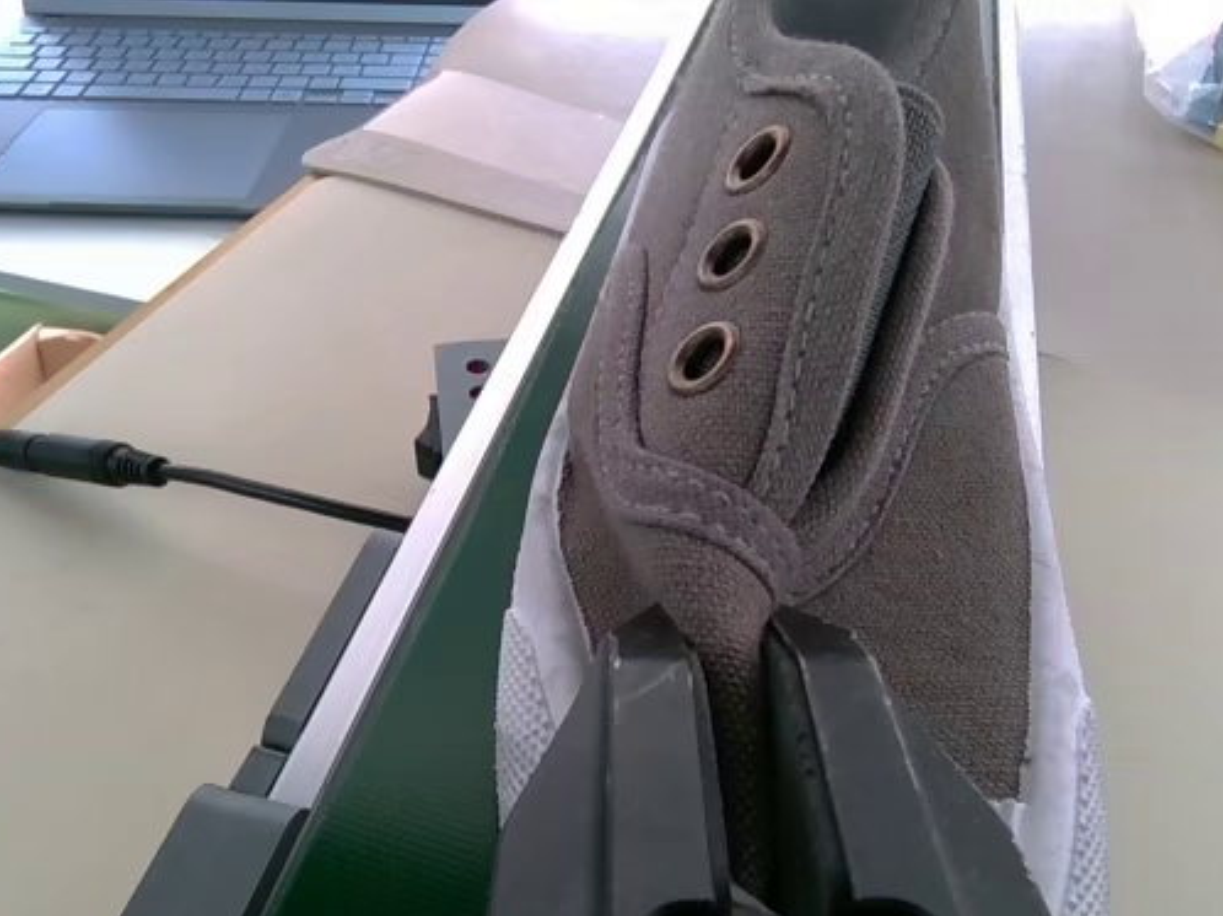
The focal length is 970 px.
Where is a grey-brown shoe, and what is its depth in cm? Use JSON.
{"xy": [794, 428], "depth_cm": 10.3}
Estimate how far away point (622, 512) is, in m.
0.104
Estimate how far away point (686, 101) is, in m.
0.147
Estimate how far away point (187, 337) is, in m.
0.272
